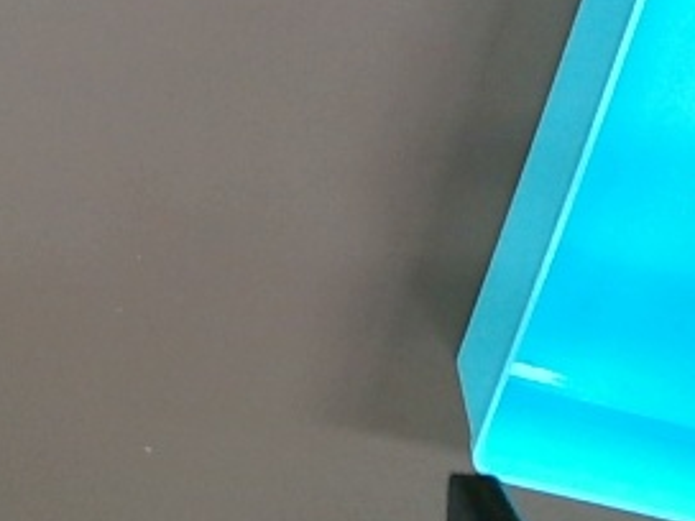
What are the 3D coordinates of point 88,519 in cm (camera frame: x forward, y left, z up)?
(64.6, 16.8, -16.7)

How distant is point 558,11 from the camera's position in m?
0.555

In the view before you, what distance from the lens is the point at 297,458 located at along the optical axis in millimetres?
642

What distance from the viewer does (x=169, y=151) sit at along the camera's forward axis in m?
0.563

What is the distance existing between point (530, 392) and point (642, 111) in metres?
0.182

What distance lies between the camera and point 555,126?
20.66 inches

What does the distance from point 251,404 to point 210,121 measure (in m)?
0.182

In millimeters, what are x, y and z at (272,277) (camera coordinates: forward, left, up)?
(596, 46, -9)

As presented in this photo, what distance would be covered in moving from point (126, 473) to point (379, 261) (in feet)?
0.694

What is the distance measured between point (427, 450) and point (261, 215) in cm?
18.7

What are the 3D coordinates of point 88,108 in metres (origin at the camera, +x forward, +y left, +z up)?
(0.549, 0.148, 0.086)

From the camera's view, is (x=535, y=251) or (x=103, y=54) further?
(x=103, y=54)

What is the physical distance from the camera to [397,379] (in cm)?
62.8

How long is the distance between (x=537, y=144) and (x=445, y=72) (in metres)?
0.065

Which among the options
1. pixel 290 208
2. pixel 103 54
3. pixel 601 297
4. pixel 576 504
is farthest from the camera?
pixel 576 504

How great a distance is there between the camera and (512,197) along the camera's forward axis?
1.948 feet

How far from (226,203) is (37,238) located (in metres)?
0.115

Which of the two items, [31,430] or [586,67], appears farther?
[31,430]

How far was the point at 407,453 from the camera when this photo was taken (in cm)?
64.7

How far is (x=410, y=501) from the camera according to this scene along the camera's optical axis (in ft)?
2.166

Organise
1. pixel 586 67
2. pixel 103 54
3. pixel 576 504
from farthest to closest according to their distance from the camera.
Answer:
pixel 576 504 > pixel 103 54 > pixel 586 67

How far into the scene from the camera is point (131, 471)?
635 mm

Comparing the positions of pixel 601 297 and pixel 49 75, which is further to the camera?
pixel 601 297
